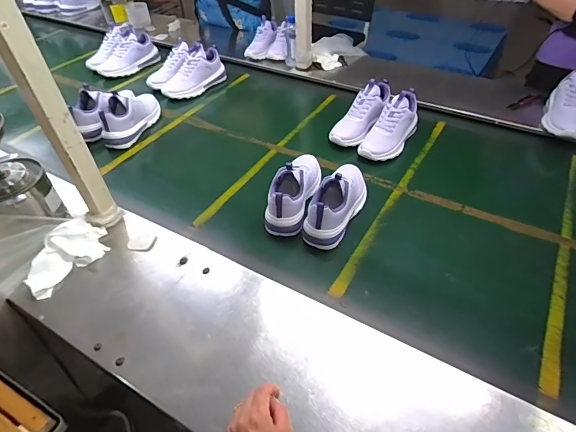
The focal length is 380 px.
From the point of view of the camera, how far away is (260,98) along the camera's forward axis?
4.739 ft

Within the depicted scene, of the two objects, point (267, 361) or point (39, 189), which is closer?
point (267, 361)

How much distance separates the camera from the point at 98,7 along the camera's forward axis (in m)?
1.794

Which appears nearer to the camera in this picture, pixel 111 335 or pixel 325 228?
pixel 111 335

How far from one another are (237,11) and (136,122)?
76.4 centimetres

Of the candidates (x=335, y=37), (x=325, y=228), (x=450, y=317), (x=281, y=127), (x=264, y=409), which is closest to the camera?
(x=264, y=409)

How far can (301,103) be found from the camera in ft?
4.550

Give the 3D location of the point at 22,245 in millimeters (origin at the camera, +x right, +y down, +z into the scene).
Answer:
(-499, 55, 736)

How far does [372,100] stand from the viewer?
0.991 meters

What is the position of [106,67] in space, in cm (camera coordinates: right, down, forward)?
(-61.9, -50.7, 132.7)

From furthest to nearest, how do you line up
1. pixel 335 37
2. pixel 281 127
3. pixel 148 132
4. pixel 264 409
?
1. pixel 281 127
2. pixel 335 37
3. pixel 148 132
4. pixel 264 409

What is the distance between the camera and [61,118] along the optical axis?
654mm

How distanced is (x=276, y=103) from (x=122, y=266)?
2.972 feet

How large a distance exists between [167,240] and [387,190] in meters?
0.502

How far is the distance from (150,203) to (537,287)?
32.41 inches

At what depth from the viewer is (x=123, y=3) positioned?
61.81 inches

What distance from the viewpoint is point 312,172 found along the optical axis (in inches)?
34.62

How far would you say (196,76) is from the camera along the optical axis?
122.7cm

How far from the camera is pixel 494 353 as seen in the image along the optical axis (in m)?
0.596

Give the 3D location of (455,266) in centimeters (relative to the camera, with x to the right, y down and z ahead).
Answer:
(32.1, 9.5, 72.1)

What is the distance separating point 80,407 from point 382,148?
42.86 inches

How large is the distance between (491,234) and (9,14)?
0.888m

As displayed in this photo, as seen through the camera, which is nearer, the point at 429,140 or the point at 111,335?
the point at 111,335
